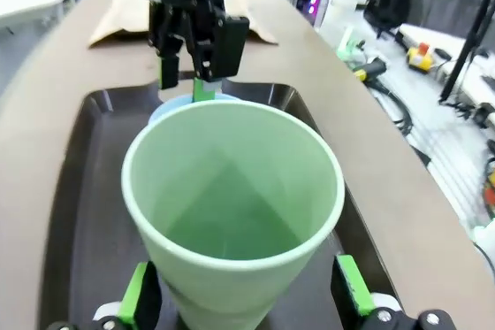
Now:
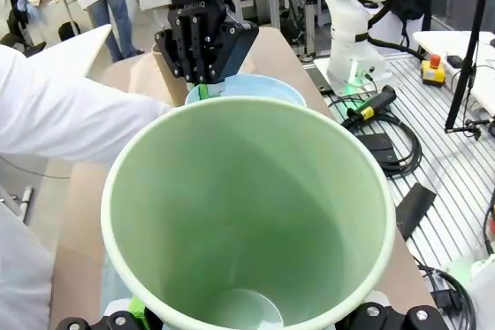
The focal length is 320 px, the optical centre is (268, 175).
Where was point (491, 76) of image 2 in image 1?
[476, 73]
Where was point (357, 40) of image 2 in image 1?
[357, 9]
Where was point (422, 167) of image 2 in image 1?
[414, 135]
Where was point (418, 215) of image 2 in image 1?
hidden
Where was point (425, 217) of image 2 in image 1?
hidden
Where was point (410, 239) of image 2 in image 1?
hidden
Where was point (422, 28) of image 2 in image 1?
[395, 40]
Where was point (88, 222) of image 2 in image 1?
[40, 110]
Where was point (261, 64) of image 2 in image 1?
[258, 6]
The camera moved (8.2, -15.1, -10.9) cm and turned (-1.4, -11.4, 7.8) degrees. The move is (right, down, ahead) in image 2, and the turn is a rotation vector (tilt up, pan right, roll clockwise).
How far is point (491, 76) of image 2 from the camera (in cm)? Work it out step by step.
In image 1: (476, 73)
Lens distortion: too large to triangulate
Estimated depth: about 88.4 cm
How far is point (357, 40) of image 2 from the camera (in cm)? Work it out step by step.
In image 1: (357, 9)
Lens distortion: too large to triangulate
Estimated depth: about 87.2 cm
